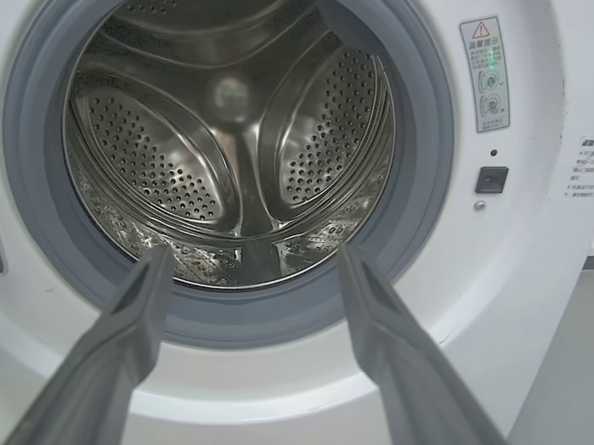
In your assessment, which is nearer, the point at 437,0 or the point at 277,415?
the point at 437,0

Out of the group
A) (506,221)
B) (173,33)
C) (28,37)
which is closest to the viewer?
(28,37)

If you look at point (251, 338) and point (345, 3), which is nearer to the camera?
point (345, 3)

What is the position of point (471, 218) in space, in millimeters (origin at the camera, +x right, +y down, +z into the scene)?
(147, -3, 363)

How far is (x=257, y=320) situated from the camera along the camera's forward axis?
1.290 feet

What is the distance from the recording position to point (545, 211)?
1.133 feet

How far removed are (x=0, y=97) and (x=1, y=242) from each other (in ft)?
0.391

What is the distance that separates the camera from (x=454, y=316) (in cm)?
39.6

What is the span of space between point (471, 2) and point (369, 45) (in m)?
0.071

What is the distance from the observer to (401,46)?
0.292 meters

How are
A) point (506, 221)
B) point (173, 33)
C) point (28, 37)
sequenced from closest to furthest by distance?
point (28, 37) → point (506, 221) → point (173, 33)

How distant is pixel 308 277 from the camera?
44.4 centimetres

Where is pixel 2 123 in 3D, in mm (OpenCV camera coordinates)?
(-212, -72, 284)

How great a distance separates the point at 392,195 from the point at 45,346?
0.348 m

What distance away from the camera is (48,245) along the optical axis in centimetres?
32.6

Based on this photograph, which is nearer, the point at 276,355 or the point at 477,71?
the point at 477,71

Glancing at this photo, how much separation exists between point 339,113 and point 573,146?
0.470 m

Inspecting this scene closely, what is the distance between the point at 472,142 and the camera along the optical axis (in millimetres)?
334

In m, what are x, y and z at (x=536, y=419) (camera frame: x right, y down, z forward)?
(0.405, 0.333, 0.716)

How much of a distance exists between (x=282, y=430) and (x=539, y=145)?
1.159 feet

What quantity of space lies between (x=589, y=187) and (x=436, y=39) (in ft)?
0.564

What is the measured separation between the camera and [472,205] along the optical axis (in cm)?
35.7

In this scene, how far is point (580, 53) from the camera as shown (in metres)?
0.292
